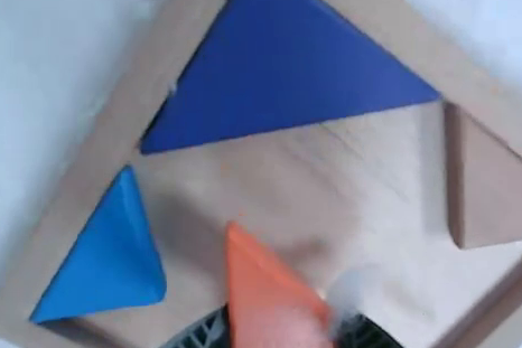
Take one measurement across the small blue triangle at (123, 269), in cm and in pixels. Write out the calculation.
Real size ≈ 2.5 cm
Edges: (76, 241), (164, 294)
Size in pixels = √((164 - 76)² + (294 - 241)²) = 103 px
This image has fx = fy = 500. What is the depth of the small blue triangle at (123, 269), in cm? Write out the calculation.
Depth = focal length × real size / size in pixels = 500 × 2.5 / 103 = 12.1 cm
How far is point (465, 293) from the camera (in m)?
0.141
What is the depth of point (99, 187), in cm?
11.9
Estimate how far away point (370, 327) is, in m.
0.115
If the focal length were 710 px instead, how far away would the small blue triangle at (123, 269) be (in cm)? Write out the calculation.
Depth = focal length × real size / size in pixels = 710 × 2.5 / 103 = 17.2 cm
